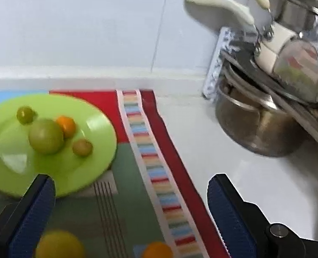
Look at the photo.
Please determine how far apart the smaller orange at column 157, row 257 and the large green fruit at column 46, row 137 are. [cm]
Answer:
20.5 cm
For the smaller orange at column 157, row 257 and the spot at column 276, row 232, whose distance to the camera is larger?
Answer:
the smaller orange at column 157, row 257
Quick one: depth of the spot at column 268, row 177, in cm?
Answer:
41.2 cm
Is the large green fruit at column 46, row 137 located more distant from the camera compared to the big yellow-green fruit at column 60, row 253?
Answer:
yes
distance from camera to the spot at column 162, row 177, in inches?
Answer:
14.4 in
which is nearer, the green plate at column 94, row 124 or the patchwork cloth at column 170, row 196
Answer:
the patchwork cloth
